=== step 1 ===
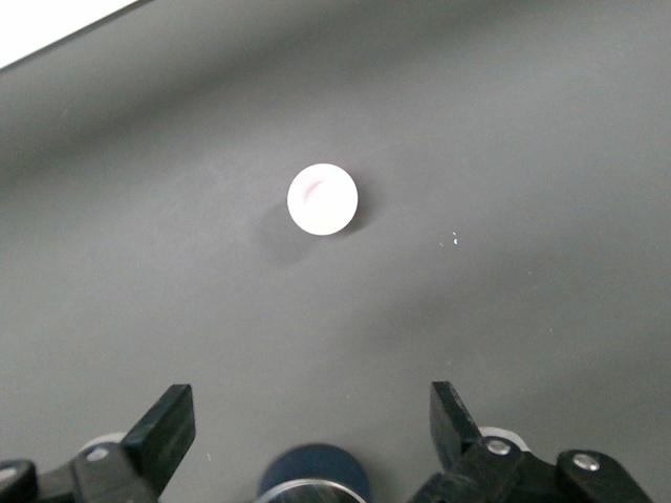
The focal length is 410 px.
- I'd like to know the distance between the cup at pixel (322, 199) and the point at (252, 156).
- 0.123m
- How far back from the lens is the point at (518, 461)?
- 0.100m
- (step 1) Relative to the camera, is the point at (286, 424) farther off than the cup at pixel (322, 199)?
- Yep
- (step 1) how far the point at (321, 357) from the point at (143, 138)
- 0.365m
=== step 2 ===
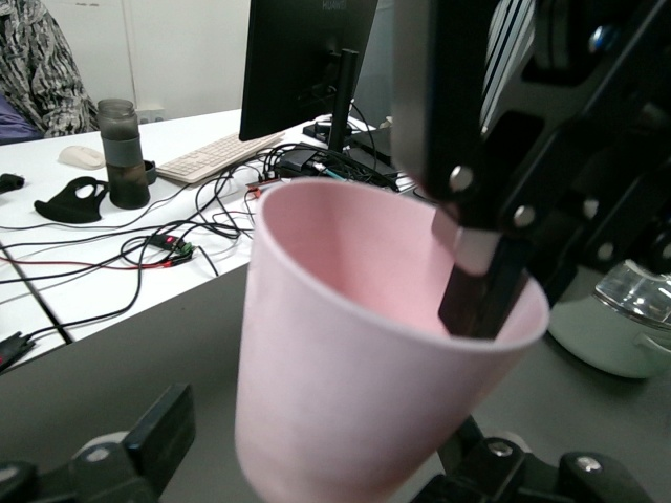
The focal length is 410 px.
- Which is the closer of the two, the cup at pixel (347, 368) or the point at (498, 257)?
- The cup at pixel (347, 368)
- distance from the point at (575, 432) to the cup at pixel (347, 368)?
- 0.664m
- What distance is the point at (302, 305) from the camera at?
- 0.091m
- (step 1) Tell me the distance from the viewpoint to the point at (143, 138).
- 0.511m
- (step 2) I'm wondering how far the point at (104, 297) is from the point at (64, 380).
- 0.165m
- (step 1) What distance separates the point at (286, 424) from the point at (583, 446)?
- 0.421m
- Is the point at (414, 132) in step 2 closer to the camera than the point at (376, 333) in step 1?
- Yep
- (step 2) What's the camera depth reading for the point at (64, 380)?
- 0.534m
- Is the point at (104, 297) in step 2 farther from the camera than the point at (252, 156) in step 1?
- Yep
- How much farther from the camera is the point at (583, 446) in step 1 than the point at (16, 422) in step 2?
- 0.089m
